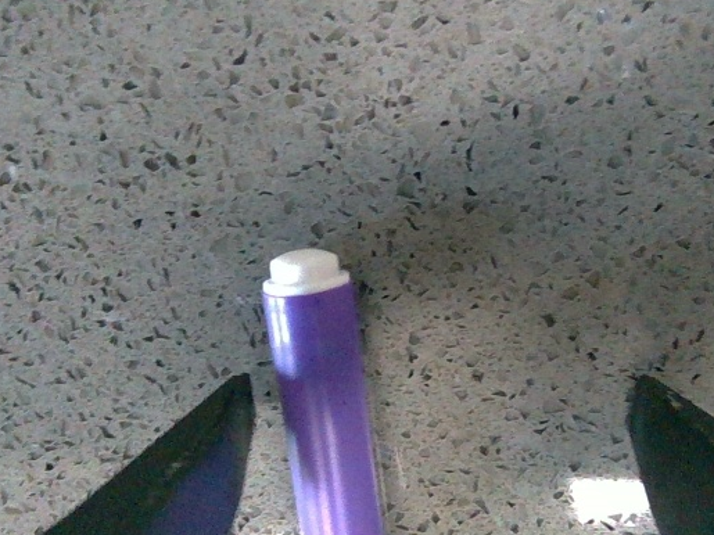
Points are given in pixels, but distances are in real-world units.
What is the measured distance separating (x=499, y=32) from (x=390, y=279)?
0.04 metres

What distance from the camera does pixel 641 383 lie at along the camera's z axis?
0.10 metres

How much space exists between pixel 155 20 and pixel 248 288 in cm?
4.7

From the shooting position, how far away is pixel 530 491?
10.1 centimetres

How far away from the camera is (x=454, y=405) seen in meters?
0.10

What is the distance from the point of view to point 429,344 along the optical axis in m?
0.10

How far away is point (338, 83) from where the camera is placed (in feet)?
0.30

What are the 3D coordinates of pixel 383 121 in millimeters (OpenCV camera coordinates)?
(4, -24, 93)

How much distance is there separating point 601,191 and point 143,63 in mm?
80

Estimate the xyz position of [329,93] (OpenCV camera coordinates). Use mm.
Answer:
(-5, -29, 93)

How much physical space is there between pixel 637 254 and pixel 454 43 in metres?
0.05

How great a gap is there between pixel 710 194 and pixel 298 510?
0.300ft

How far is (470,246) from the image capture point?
0.314 feet

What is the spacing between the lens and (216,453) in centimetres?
8.4

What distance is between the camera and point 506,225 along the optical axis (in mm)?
94

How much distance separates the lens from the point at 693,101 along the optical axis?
88mm

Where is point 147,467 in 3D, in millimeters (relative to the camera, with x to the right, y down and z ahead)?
(-28, 26, 74)

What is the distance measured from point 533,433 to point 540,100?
0.193ft
